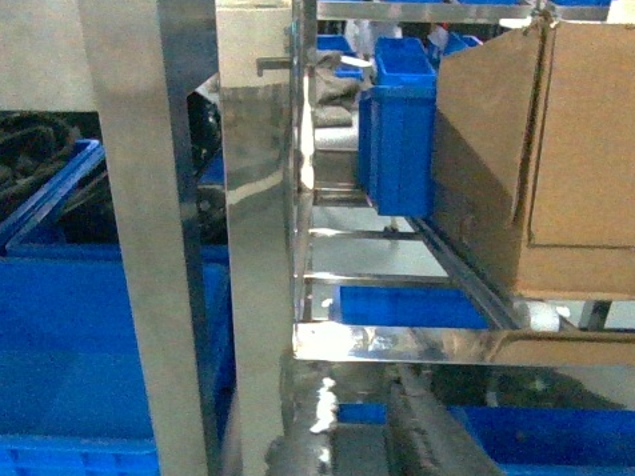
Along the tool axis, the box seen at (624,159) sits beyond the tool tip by 27.9 centimetres.
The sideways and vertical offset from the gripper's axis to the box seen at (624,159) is 20.5 centimetres to the right and 5.6 centimetres down.
